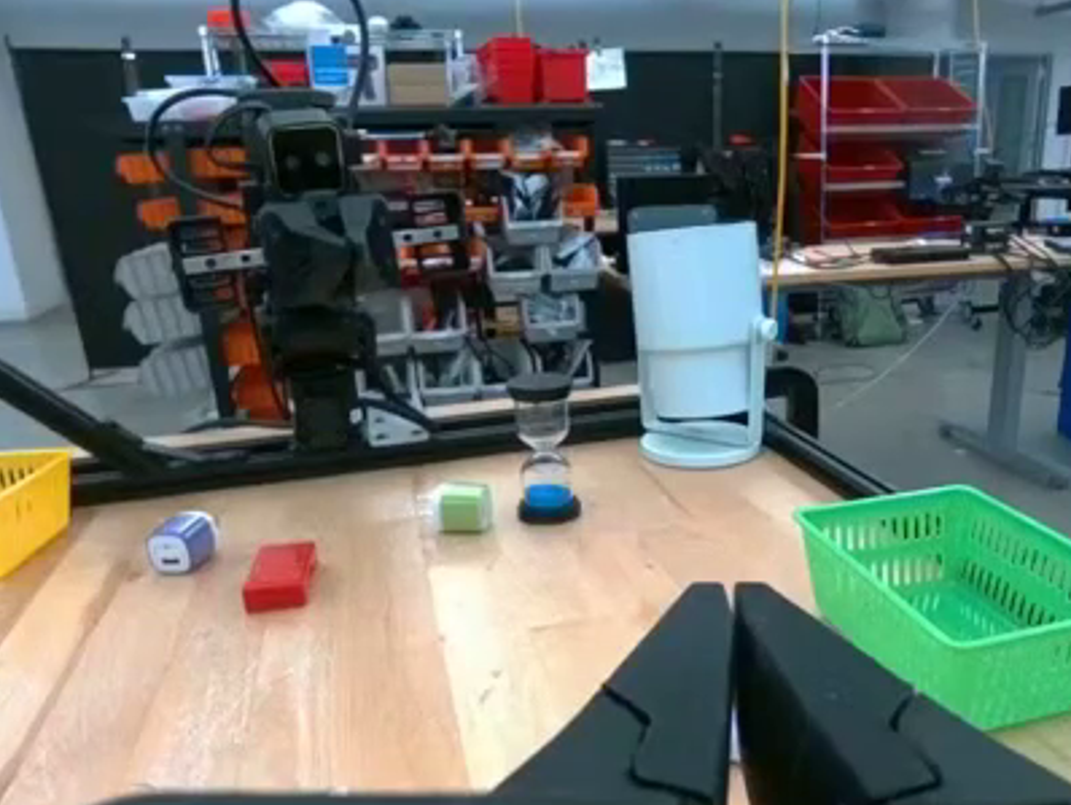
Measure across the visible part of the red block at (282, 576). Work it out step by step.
Physical span ≈ 3.7 cm
Opposite edges: (246, 580), (310, 573)
Span in the image = √((310 − 246)² + (580 − 573)²) = 64 px
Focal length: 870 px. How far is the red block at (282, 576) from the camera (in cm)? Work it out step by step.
Depth = focal length × physical span / span in the image = 870 × 3.7 / 64 = 50.3 cm
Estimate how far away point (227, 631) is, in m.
0.488
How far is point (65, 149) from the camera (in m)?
3.572
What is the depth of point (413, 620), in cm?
49.5
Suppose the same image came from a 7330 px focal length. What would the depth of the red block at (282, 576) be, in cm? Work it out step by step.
Depth = focal length × physical span / span in the image = 7330 × 3.7 / 64 = 423.8 cm
